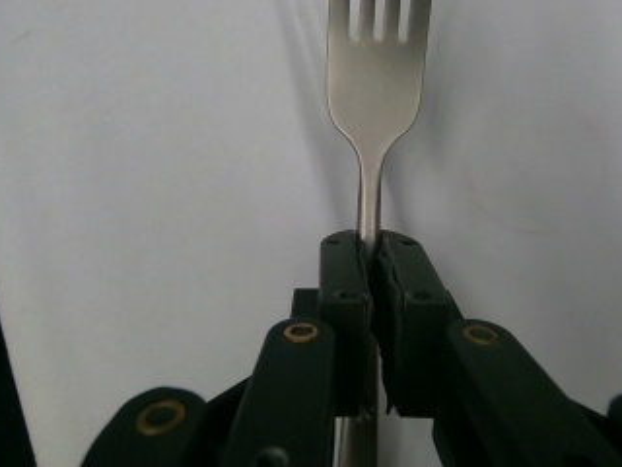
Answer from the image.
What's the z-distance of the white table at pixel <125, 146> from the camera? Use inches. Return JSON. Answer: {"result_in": 5.2}
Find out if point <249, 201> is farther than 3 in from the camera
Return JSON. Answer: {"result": true}
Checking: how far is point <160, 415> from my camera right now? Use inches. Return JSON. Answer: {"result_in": 2.2}
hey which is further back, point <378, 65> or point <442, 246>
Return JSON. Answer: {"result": "point <442, 246>"}
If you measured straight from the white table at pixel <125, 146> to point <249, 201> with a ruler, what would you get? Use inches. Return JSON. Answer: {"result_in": 1.7}
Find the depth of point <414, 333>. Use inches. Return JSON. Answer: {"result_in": 2.8}
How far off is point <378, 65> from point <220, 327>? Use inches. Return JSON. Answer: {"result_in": 3.4}
